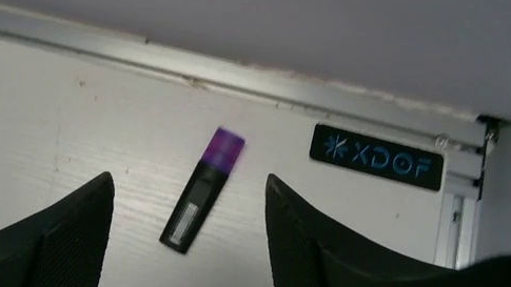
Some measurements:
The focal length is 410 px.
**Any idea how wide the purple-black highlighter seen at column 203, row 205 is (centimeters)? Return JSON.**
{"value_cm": 2.7}

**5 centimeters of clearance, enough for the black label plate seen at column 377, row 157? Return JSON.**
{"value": true}

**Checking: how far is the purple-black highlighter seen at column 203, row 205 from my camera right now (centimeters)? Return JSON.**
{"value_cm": 33.5}

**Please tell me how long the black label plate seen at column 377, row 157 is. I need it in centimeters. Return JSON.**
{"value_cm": 11.1}

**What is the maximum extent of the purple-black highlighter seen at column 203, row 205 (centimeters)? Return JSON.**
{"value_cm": 10.5}

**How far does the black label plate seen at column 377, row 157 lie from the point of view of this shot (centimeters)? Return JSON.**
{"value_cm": 34.9}

